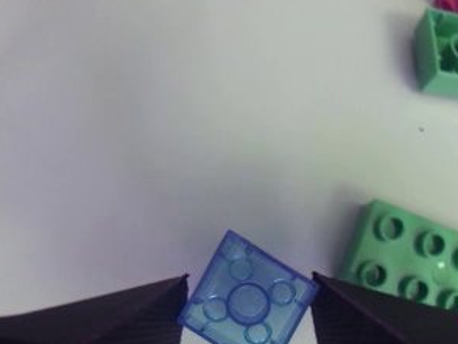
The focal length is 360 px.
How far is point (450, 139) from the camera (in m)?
0.129
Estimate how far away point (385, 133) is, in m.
0.132
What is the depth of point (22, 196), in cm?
14.1
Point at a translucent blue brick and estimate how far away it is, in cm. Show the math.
Position in the image: (251, 301)
Opposite edges: (202, 276), (293, 330)
Apparent size = sqrt((293 - 202)^2 + (330 - 276)^2) = 106 px
Real size ≈ 2.8 cm
Distance = focal length * real size / apparent size = 360 * 2.8 / 106 = 9.5 cm
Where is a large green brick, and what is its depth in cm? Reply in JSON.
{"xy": [413, 259], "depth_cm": 10.7}
